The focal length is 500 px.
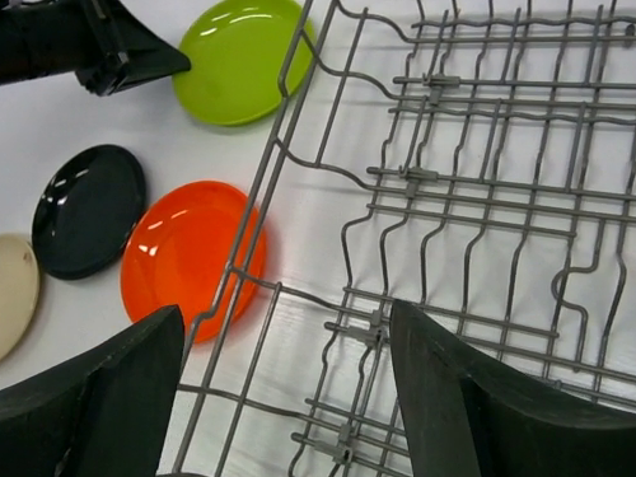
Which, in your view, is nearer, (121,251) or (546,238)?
(546,238)

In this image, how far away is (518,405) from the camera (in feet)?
0.24

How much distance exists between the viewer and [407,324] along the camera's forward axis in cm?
12.3

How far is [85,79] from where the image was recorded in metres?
0.46

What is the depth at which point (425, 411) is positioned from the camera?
0.348 feet

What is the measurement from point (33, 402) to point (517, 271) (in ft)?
1.07

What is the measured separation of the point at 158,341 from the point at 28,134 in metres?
0.61

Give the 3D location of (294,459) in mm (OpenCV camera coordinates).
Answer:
(-17, 160, 358)

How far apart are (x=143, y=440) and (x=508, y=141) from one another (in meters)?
0.35

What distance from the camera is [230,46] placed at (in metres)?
0.52

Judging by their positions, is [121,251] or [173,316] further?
[121,251]

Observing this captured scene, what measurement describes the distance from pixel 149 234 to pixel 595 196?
1.216ft

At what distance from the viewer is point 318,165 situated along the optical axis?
1.278 ft

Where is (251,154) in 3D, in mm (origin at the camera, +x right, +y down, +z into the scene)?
(-63, -79, 472)

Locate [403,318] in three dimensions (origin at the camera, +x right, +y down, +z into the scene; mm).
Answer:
(22, 21, 130)

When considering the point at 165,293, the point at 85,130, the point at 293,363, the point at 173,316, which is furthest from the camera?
the point at 85,130

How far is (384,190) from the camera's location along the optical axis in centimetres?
40.2

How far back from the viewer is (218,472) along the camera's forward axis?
346 mm

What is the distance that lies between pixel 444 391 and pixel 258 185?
280mm

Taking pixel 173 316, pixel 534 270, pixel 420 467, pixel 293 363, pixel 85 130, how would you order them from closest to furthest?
pixel 420 467
pixel 173 316
pixel 534 270
pixel 293 363
pixel 85 130

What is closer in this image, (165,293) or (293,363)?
(293,363)

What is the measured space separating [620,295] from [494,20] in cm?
23.7

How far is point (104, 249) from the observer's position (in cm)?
49.2
